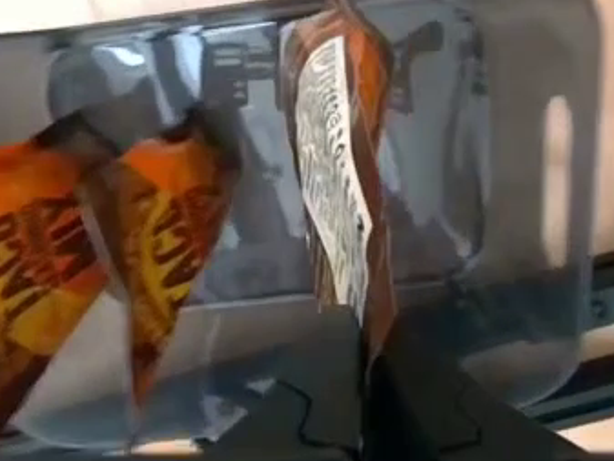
Q1. Camera-to-spot at (562, 10) range?
A: 16 centimeters
B: 59 centimeters
C: 31 centimeters
D: 8 centimeters
A1. A

Q2. Camera-to-spot at (141, 325) range?
A: 69 centimeters
B: 33 centimeters
C: 15 centimeters
D: 144 centimeters
A2. C

Q3. Camera-to-spot at (228, 378) range?
A: 28 centimeters
B: 252 centimeters
C: 58 centimeters
D: 120 centimeters
A3. A

Q4. Camera-to-spot at (430, 59) range?
A: 11 centimeters
B: 7 centimeters
C: 23 centimeters
D: 16 centimeters
A4. C

Q5. Camera-to-spot at (184, 263) range?
A: 66 centimeters
B: 34 centimeters
C: 17 centimeters
A5. C

Q6. Camera-to-spot at (241, 392) range?
A: 27 centimeters
B: 52 centimeters
C: 98 centimeters
D: 14 centimeters
A6. A

Q7. Along the viewing direction, how far away is the spot at (534, 226)?
A: 12 centimeters
B: 40 centimeters
C: 17 centimeters
D: 26 centimeters
A7. D

Q8. How far do you reckon the spot at (562, 10) is from the spot at (141, 325)?
A: 27 centimeters
B: 14 centimeters
A8. B

